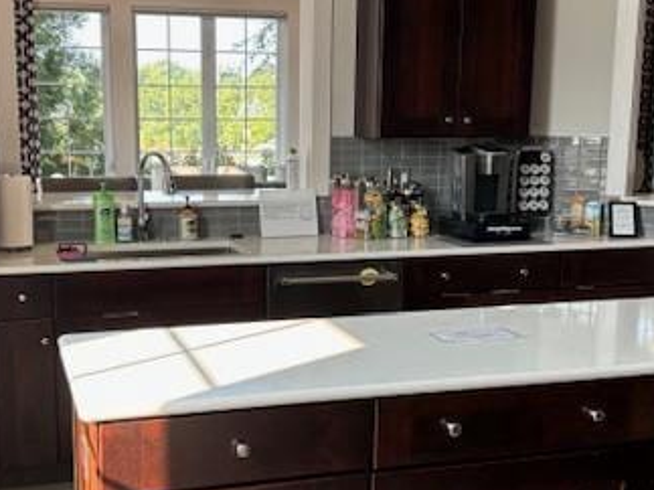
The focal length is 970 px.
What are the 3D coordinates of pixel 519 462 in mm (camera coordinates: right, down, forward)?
(448, 508, 2250)

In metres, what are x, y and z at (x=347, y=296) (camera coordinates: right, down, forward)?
(0.08, 0.22, 4.05)

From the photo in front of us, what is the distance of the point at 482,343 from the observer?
2461 millimetres

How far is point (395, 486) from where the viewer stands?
7.07 feet

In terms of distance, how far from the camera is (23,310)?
360 centimetres

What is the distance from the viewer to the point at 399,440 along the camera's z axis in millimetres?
2139

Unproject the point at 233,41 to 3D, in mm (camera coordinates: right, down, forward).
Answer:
(-698, -1518, 7288)

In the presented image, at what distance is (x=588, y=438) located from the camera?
230cm

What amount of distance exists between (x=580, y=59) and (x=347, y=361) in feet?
9.62

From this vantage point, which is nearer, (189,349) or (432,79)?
(189,349)

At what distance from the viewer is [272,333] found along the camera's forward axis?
2.55 metres

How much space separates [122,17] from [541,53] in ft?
10.8

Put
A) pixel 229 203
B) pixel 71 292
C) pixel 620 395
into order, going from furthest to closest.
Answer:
1. pixel 229 203
2. pixel 71 292
3. pixel 620 395

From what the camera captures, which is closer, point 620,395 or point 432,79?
point 620,395

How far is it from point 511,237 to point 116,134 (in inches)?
142

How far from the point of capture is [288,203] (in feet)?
14.6

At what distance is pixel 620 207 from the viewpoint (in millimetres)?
4568

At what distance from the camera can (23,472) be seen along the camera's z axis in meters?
3.78

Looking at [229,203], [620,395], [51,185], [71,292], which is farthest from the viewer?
[51,185]

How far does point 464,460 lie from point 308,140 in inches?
100

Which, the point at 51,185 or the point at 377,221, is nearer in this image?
the point at 377,221

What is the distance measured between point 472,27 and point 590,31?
1.93 feet

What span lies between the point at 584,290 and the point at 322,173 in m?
1.32
